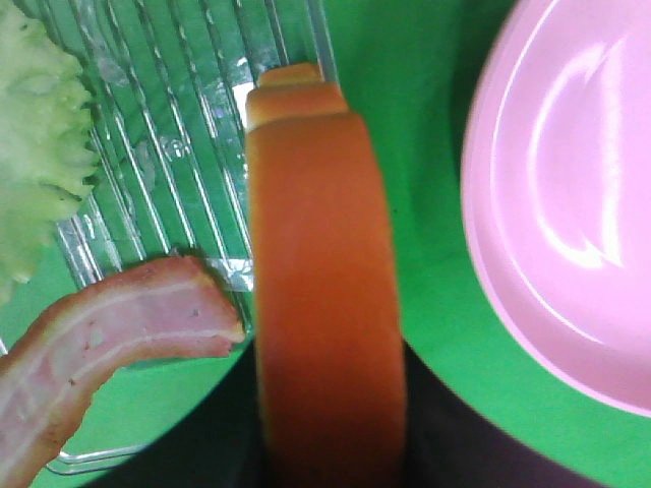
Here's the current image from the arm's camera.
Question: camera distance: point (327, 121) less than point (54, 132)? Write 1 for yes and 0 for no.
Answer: 1

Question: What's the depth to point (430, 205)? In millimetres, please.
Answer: 199 mm

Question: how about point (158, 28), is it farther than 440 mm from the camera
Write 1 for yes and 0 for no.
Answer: 0

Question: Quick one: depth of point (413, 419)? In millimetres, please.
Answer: 74 mm

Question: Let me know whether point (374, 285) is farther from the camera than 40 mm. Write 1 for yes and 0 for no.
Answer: 1

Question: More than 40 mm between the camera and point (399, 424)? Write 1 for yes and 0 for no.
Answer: 1

